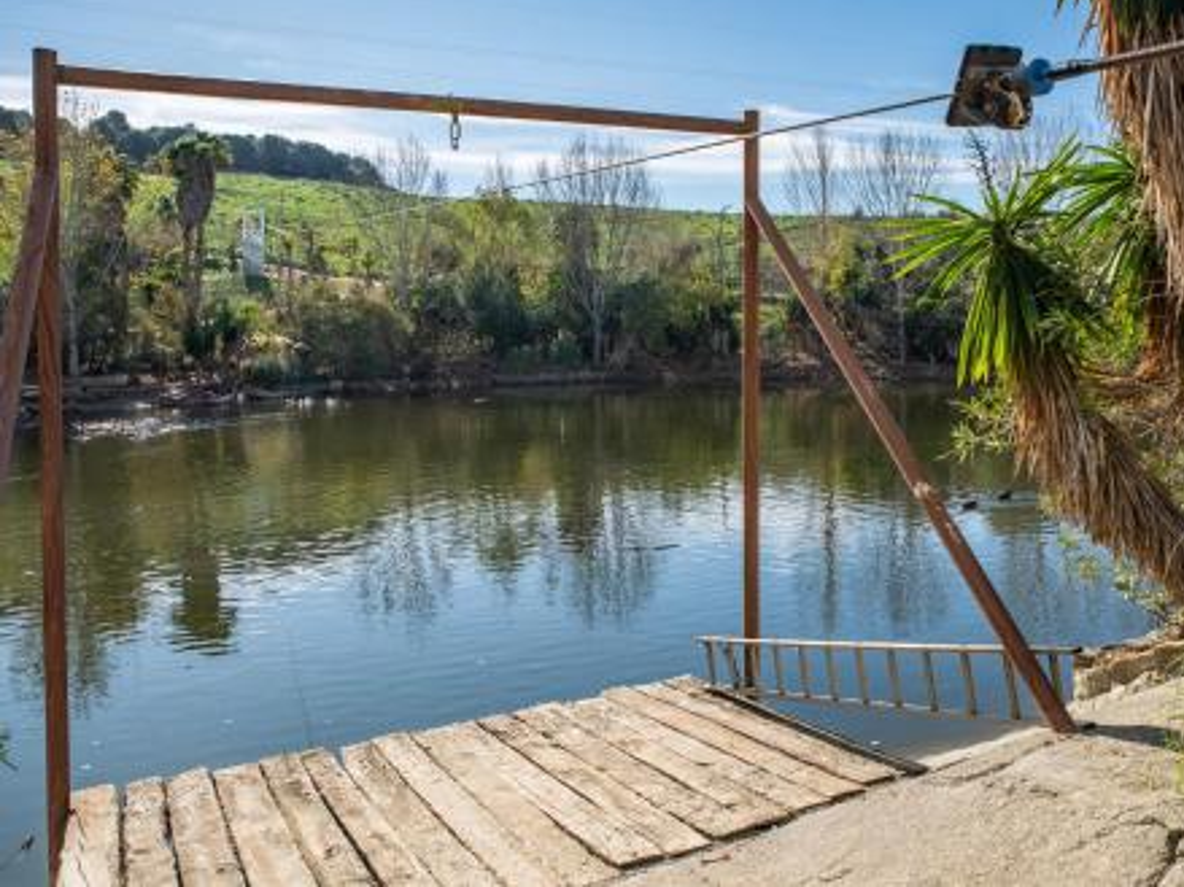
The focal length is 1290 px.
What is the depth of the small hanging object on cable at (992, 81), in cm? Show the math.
Opposite edges: (954, 86), (1053, 86)
True size ≈ 24.7 cm
Size in pixels = 1053 - 954 = 99 px
Distance from the camera = focal length × true size / size in pixels = 1290 × 24.7 / 99 = 321.8 cm
